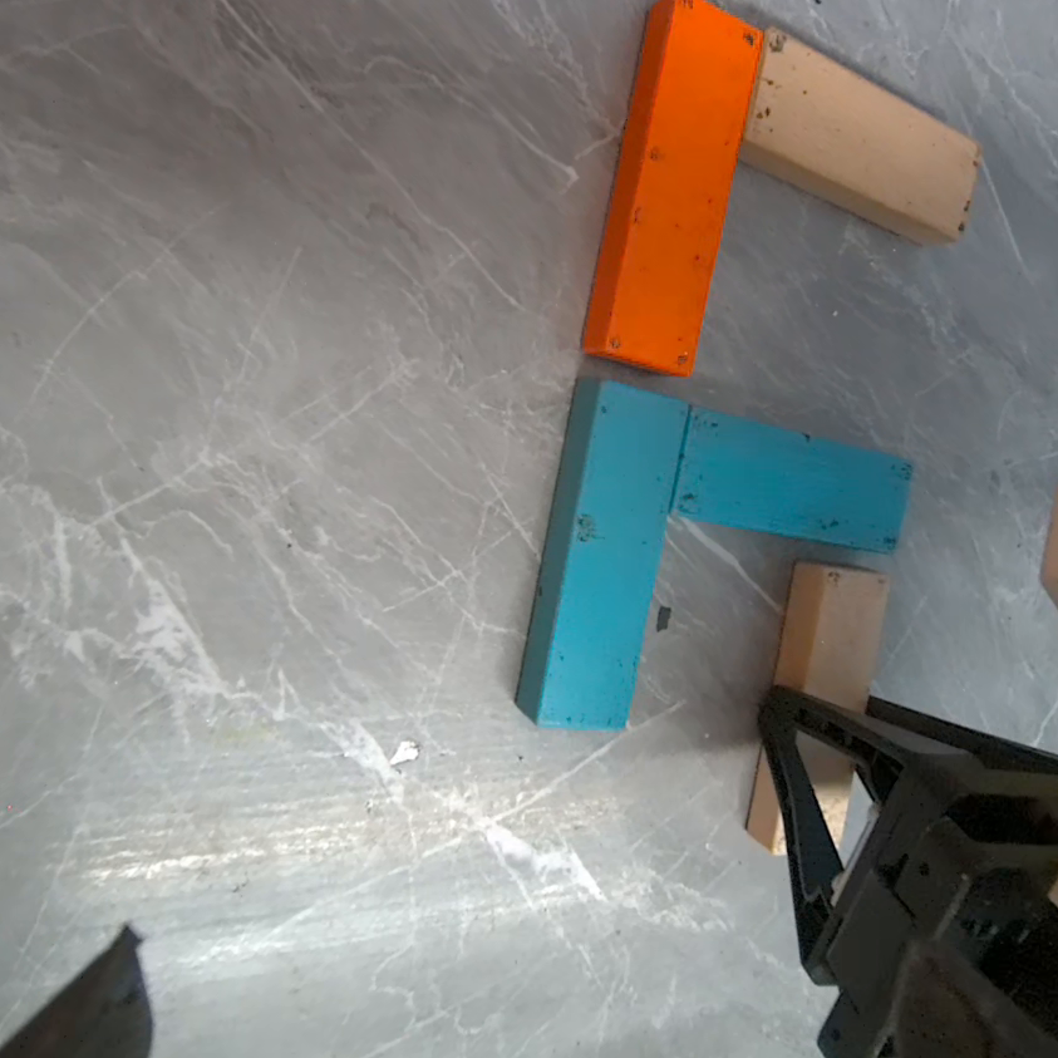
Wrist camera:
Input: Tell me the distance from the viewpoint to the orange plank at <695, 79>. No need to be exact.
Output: 22 centimetres
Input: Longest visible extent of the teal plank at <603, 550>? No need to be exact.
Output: 9 centimetres
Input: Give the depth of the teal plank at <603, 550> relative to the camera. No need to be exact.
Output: 23 centimetres
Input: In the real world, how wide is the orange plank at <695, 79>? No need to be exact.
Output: 3 centimetres
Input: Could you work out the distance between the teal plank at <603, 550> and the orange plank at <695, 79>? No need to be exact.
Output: 12 centimetres
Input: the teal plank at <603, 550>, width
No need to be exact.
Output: 3 centimetres
